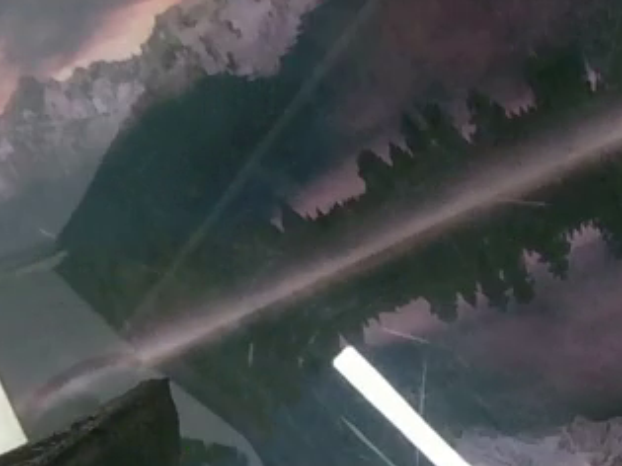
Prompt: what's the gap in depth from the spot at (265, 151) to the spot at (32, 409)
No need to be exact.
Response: Approximately 50 mm.

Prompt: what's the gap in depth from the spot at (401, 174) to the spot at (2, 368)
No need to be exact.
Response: Approximately 62 mm.

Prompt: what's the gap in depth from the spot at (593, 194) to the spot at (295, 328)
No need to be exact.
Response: Approximately 35 mm.

